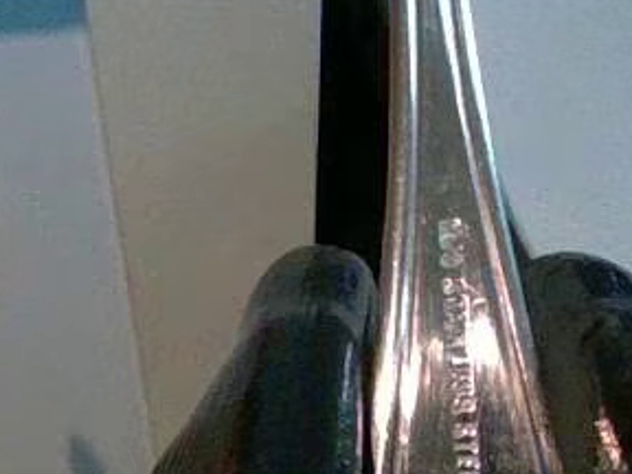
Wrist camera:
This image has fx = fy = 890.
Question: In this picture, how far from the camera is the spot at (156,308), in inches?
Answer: I'd say 18.1in.

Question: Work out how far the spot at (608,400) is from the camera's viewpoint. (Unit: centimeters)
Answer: That's 6.7cm.

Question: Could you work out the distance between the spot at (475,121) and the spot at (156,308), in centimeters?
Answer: Approximately 37.6cm.

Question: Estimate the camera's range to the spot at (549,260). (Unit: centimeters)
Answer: The depth is 9.5cm.

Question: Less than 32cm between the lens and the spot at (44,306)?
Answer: No

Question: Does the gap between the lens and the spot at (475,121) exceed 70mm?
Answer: Yes

